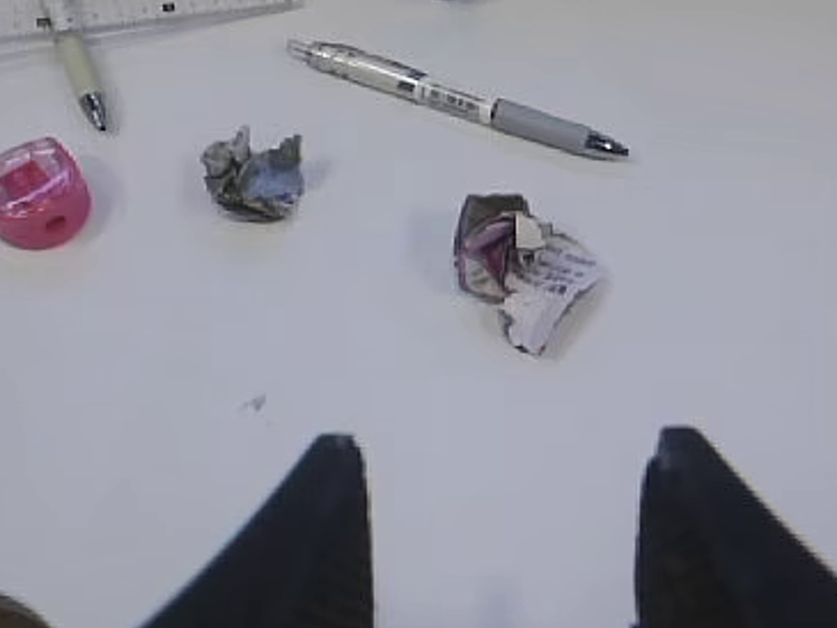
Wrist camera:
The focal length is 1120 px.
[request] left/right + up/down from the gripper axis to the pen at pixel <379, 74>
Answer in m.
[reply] left by 0.042 m, then down by 0.059 m
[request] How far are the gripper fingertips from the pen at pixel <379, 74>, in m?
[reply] 0.350 m
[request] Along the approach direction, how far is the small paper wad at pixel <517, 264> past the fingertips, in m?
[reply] 0.250 m
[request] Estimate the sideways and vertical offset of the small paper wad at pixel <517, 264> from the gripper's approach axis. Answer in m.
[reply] right by 0.011 m, then down by 0.100 m
